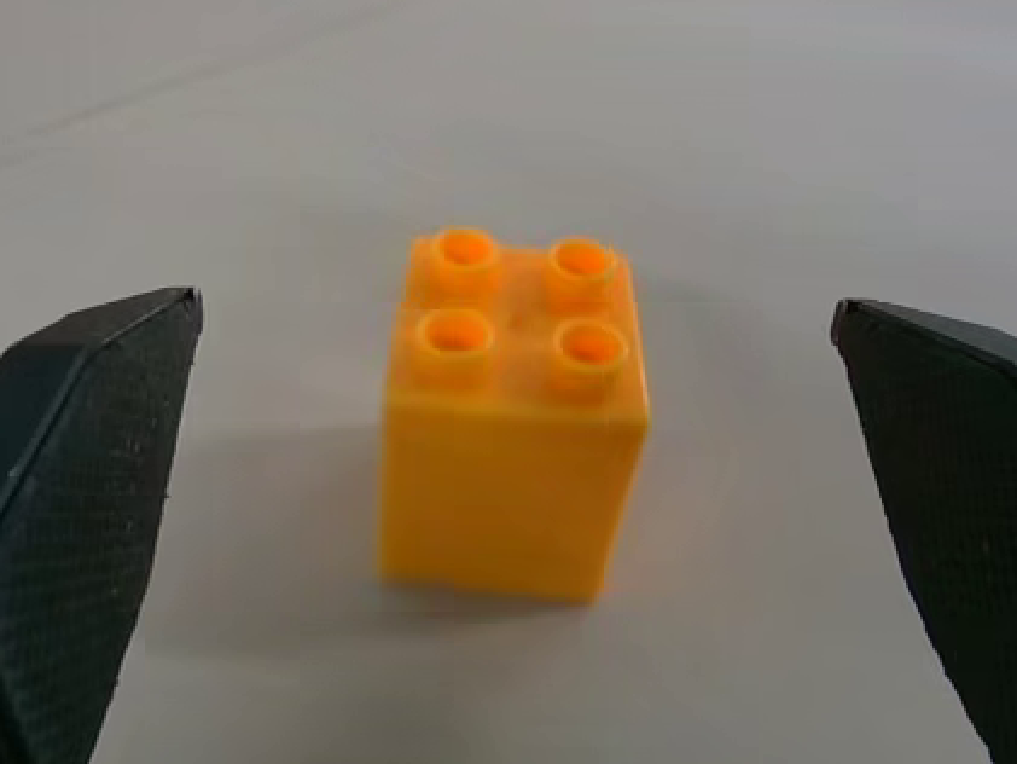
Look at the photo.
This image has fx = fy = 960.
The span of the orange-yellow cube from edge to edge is 3cm.
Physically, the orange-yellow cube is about 5cm in length.
